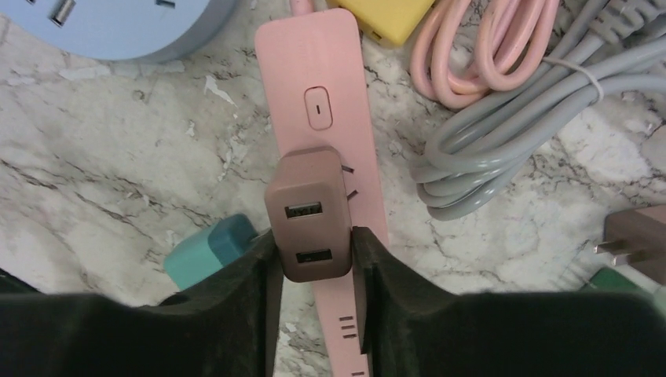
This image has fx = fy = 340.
the pink power strip forward offset from the gripper tips along the gripper's axis (centimetres): 5.4
the pink power strip offset from gripper (L/R) (centimetres): 0.3 left
